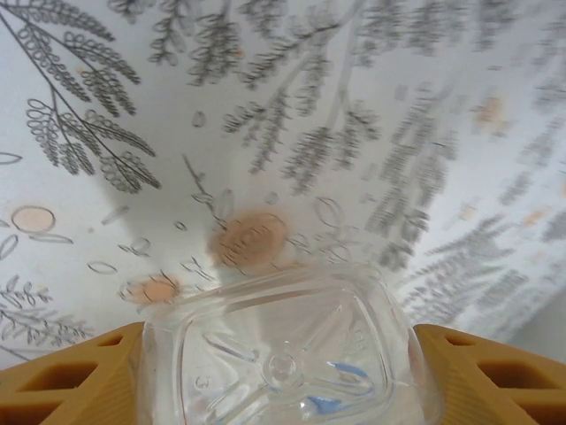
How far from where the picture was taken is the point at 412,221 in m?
0.16

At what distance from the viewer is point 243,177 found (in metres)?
0.10

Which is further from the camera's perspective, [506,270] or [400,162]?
[506,270]

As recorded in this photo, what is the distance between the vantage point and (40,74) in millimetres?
67

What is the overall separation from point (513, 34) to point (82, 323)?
16.9cm

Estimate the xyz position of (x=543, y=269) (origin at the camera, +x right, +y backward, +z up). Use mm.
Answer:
(229, -299, -49)

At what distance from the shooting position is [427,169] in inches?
5.32

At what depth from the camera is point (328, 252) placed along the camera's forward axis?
15.0 centimetres

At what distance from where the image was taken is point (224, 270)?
0.13 meters

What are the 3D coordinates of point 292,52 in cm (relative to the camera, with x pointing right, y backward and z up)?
(0.3, -8.2, 3.8)

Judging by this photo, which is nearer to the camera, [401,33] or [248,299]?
[401,33]

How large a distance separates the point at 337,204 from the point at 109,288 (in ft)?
0.28

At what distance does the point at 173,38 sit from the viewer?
0.07 meters

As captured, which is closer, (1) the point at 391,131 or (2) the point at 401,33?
(2) the point at 401,33

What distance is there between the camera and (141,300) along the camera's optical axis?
125 millimetres

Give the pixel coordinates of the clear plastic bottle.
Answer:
(283, 346)

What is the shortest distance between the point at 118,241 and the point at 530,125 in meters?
0.16

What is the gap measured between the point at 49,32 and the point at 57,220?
4.7cm
